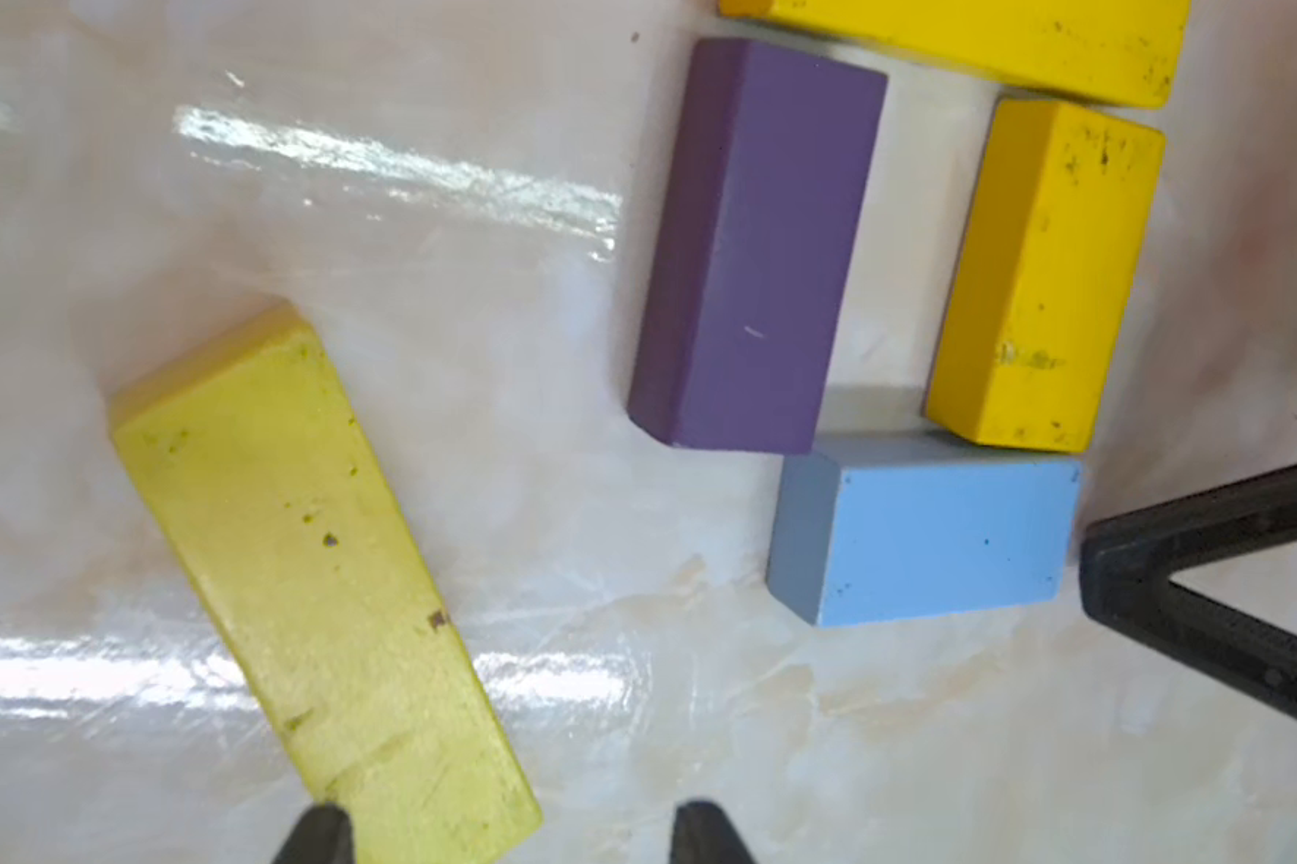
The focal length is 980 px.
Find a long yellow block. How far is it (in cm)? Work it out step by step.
Pixel: (248, 459)
Edges: (241, 669), (425, 567)
Size in pixels = √((425 - 241)² + (669 - 567)²) = 210 px
Physical size ≈ 2.8 cm
Distance from the camera = focal length · physical size / size in pixels = 980 · 2.8 / 210 = 13.1 cm
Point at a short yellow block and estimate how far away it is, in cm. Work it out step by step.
Pixel: (1067, 177)
Edges: (959, 257), (1127, 299)
Size in pixels = √((1127 - 959)² + (299 - 257)²) = 173 px
Physical size ≈ 3.3 cm
Distance from the camera = focal length · physical size / size in pixels = 980 · 3.3 / 173 = 18.7 cm
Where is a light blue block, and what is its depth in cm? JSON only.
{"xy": [921, 524], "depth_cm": 17.6}
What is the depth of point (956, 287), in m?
0.19
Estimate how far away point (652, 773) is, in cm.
18.3
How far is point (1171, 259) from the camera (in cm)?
21.1
